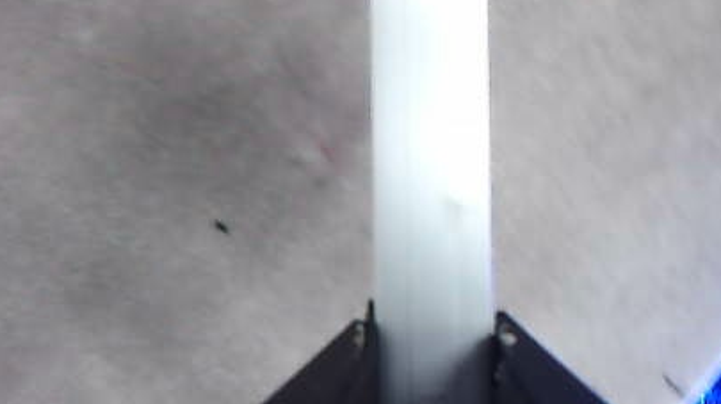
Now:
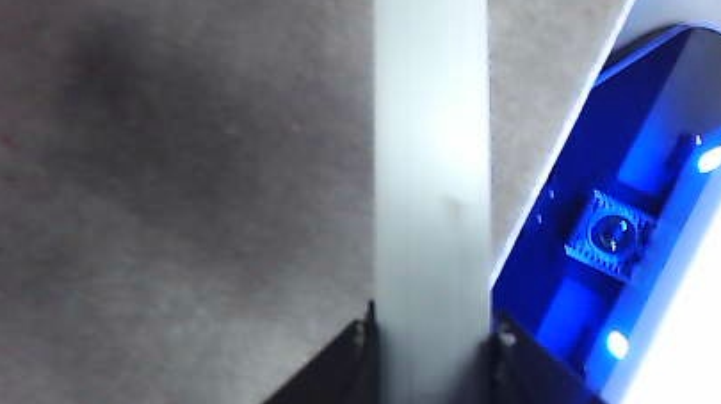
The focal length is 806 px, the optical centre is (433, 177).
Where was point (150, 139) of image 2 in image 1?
hidden
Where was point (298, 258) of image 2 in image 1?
[537, 321]
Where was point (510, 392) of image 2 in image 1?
on the gripper
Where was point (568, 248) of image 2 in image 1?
out of view
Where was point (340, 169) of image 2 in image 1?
[593, 256]
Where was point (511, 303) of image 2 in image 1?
out of view
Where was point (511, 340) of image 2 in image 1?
on the gripper
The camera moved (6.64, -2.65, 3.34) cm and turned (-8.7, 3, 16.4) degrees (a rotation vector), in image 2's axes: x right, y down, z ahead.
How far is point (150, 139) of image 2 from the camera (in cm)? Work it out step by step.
Match in image 1: hidden, so can't triangulate
Estimated depth ~ 23.8 cm
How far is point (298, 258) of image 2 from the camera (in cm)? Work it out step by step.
Match in image 1: (537, 321)
Lens distortion: small
Without the rotation = (537, 321) rotated by (8.7, -3, -16.4) degrees = (512, 170)
Parallax in x = 512 - 298 = 214 px
Pixels from centre = 512 - 433 = 79 px
Depth = (focal length * move right - pixels from centre * move ahead) / parallax = (806 * 6.64 - 79 * 3.34) / 214 = (5351.84 - 263.86) / 214 = 5087.98 / 214 = 23.8 cm
